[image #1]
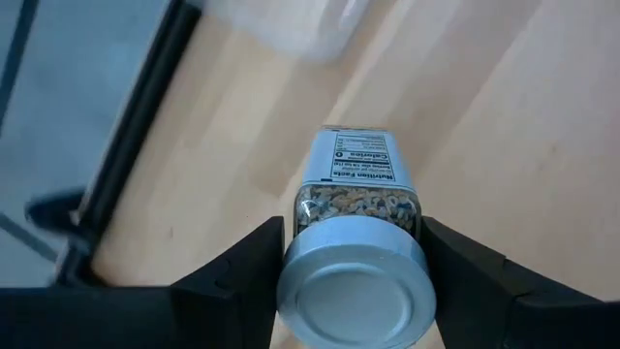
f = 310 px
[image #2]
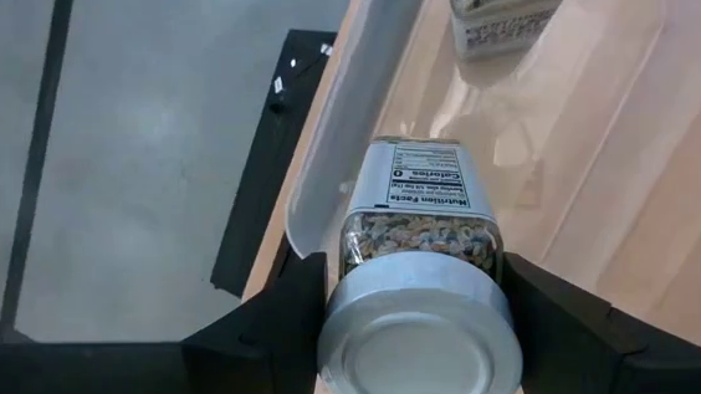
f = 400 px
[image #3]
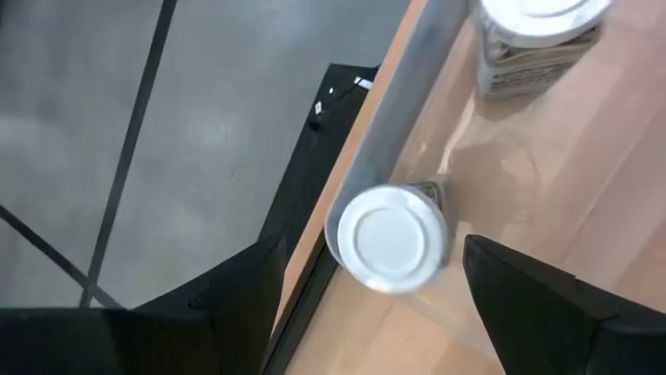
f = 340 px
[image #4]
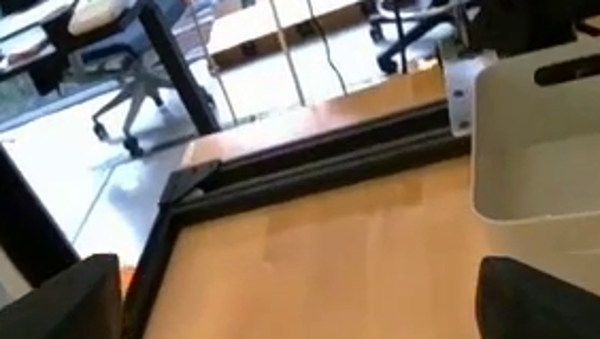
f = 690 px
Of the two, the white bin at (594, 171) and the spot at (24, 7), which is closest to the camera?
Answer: white bin at (594, 171)
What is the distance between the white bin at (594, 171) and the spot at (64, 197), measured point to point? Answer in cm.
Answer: 268.3
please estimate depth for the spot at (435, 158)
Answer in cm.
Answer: 61.5
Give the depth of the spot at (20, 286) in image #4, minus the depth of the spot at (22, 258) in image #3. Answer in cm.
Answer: -48.5
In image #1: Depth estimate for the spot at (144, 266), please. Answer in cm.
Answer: 33.4
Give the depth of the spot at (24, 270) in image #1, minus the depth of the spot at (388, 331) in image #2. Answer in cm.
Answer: 137.6
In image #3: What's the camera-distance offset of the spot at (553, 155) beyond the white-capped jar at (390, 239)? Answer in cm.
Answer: 7.4
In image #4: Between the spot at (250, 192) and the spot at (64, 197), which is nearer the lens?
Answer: spot at (250, 192)
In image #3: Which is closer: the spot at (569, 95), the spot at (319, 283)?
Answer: spot at (569, 95)
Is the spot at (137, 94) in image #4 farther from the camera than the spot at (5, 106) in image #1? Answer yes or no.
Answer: yes
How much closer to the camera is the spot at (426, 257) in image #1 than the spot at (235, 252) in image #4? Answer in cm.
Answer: 52.0
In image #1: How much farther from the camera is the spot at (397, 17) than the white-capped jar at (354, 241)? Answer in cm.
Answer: 17.5
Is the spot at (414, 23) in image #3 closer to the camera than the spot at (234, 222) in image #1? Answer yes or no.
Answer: yes
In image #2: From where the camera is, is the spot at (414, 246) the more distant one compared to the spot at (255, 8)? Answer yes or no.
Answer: no
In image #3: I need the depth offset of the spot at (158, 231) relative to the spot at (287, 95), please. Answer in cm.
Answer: 26.6
